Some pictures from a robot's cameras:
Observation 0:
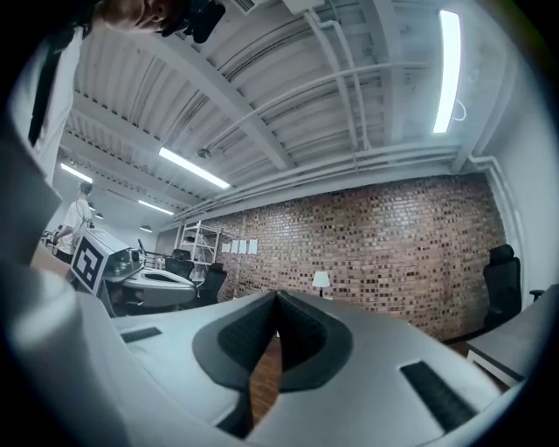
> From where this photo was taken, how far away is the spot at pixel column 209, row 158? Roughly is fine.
Seen from the camera, the spot at pixel column 209, row 158 lies at a depth of 7 ft.
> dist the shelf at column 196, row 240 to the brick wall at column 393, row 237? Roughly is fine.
The segment joining the shelf at column 196, row 240 and the brick wall at column 393, row 237 has a length of 12 ft.
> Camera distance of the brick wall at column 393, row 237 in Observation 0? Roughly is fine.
Relative to the camera, the brick wall at column 393, row 237 in Observation 0 sits at a depth of 4 ft.
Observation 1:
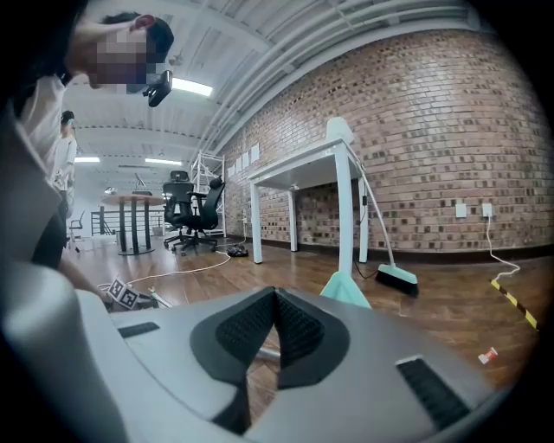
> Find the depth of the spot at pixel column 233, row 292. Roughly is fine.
The spot at pixel column 233, row 292 has a depth from the camera of 2 ft.
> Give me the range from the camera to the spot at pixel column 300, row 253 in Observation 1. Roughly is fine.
Seen from the camera, the spot at pixel column 300, row 253 in Observation 1 lies at a depth of 4 ft.
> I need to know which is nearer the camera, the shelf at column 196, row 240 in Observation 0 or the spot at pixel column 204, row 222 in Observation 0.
When the shelf at column 196, row 240 in Observation 0 and the spot at pixel column 204, row 222 in Observation 0 are compared by distance to the camera, the closer is the shelf at column 196, row 240 in Observation 0.
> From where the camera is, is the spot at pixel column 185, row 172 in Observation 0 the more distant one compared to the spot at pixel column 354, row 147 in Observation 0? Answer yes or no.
Yes
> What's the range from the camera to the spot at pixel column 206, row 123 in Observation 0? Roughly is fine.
The distance from the camera to the spot at pixel column 206, row 123 in Observation 0 comes out to 5 ft.
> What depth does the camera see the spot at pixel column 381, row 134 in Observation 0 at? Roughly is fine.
Relative to the camera, the spot at pixel column 381, row 134 in Observation 0 sits at a depth of 5 ft.
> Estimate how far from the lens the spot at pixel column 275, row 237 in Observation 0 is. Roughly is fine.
The spot at pixel column 275, row 237 in Observation 0 is at a depth of 8 ft.
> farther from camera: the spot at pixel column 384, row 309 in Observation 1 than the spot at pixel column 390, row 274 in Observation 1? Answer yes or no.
No
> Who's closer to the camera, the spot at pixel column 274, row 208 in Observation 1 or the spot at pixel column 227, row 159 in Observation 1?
Looking at the spot at pixel column 274, row 208 in Observation 1 and the spot at pixel column 227, row 159 in Observation 1, what sits nearer the lens is the spot at pixel column 274, row 208 in Observation 1.
